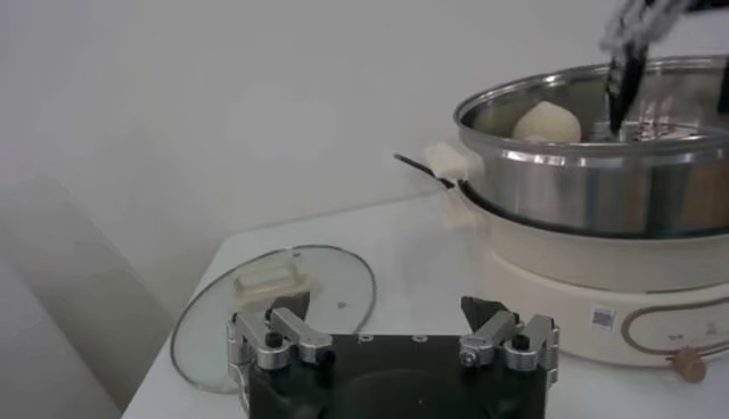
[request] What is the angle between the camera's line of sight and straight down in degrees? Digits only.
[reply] 63
